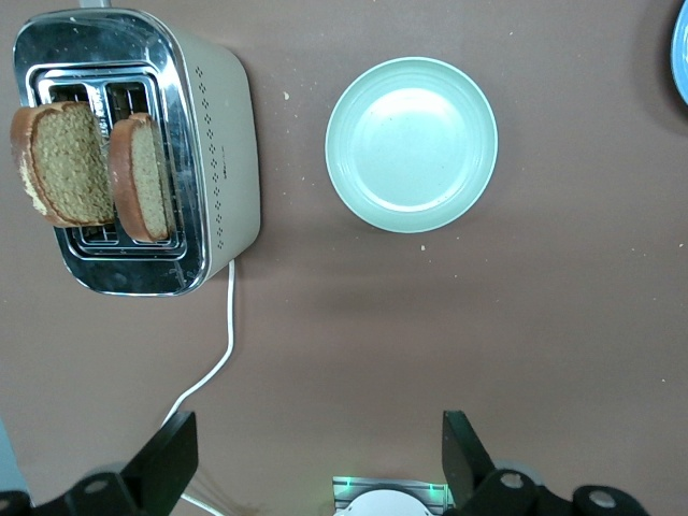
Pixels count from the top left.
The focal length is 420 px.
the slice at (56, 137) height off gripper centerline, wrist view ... up by 149 mm
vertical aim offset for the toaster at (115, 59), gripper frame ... up by 211 mm
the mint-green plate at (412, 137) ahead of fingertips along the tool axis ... 349 mm
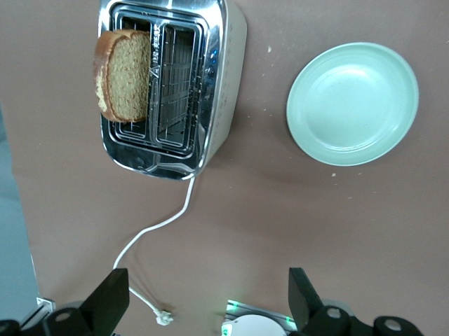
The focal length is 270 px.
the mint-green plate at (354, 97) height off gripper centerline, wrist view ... up by 159 mm
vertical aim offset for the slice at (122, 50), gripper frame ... up by 181 mm
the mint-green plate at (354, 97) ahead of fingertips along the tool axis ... 300 mm
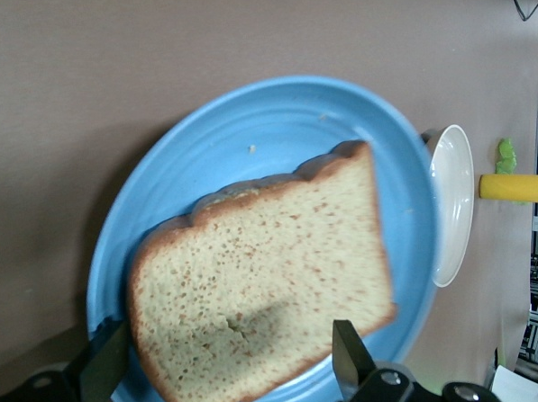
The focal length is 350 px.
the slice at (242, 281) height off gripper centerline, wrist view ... up by 20 mm
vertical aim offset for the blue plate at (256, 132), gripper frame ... up by 94 mm
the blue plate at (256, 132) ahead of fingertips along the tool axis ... 32 mm
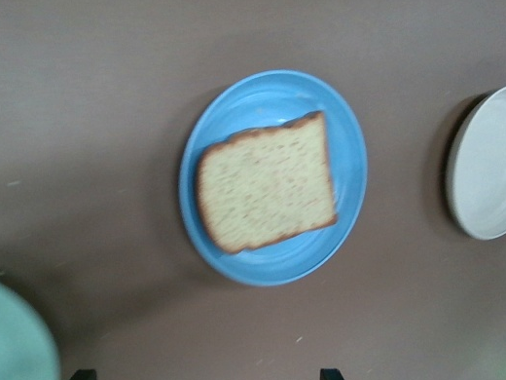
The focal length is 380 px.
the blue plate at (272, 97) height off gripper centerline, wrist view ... up by 172 mm
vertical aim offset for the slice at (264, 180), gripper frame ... up by 95 mm
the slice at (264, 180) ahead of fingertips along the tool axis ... 198 mm
